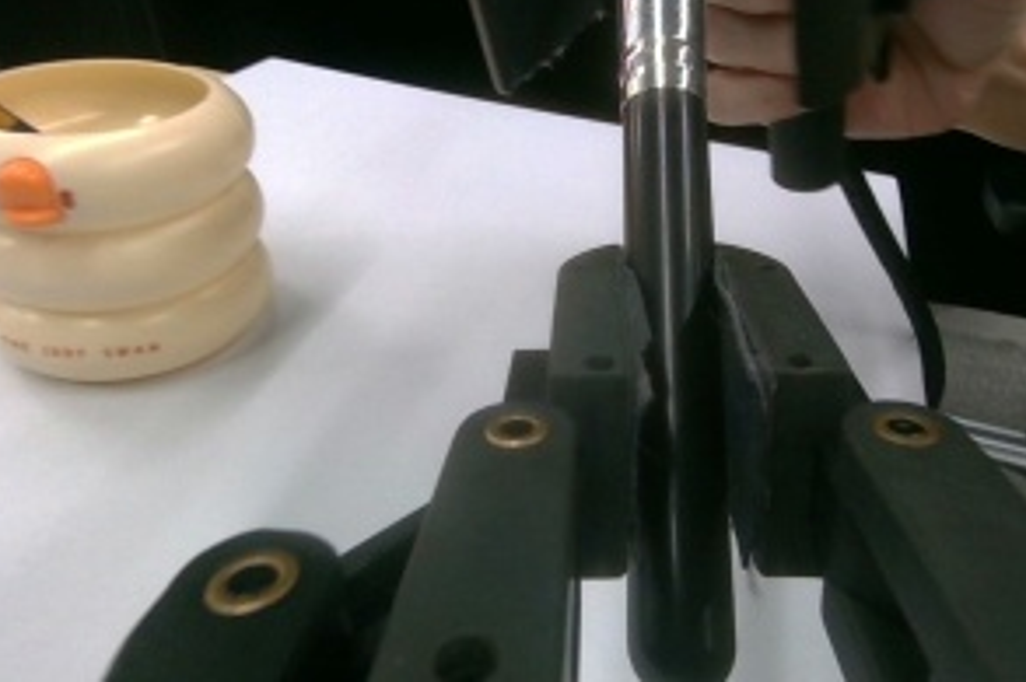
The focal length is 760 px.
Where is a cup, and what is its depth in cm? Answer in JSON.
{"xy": [106, 204], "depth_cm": 24.4}
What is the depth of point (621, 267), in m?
0.091
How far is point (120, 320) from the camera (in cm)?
26.9
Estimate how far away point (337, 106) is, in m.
0.546
